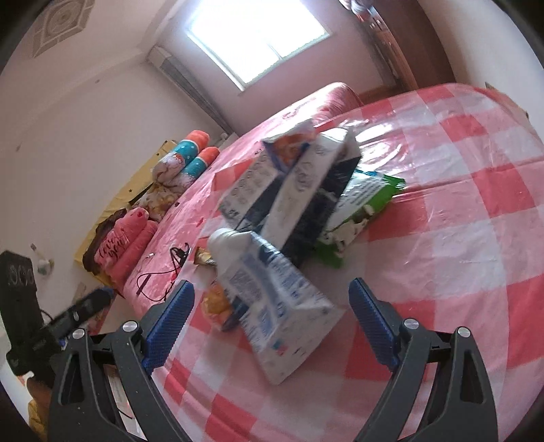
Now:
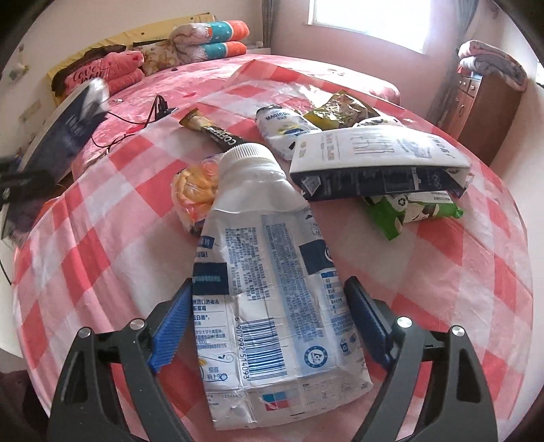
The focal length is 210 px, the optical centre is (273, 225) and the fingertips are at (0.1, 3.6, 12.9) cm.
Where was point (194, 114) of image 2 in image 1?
[198, 253]
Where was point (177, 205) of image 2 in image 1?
[210, 321]
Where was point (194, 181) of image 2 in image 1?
[211, 301]
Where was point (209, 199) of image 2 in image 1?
[224, 307]
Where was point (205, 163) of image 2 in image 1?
[213, 286]
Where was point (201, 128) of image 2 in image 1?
[205, 262]
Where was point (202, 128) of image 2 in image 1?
[206, 263]
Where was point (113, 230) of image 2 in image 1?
[186, 353]
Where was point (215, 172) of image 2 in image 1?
[220, 290]
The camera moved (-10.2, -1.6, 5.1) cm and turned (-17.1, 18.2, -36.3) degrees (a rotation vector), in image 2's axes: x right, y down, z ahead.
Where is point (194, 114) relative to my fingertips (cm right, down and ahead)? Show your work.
Match in image 1: (198, 253)
Lens distortion: too large to triangulate
Depth ≈ 22.3 cm
Right of the camera ≈ -10.0 cm
Down from the camera ≈ -13.9 cm
From the fingertips = (right, down, depth) - fingertips = (-10.0, -13.9, 22.3) - (0.1, 3.6, 12.9) = (-10.1, -17.5, 9.4) cm
Between the fingers? no
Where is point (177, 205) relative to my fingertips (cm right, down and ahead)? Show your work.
Match in image 1: (210, 321)
Lens distortion: too large to triangulate
Depth ≈ 13.6 cm
Right of the camera ≈ -6.8 cm
Down from the camera ≈ -1.4 cm
From the fingertips = (right, down, depth) - fingertips = (-6.8, -1.4, 13.6) - (0.1, 3.6, 12.9) = (-6.9, -5.0, 0.7) cm
Between the fingers? no
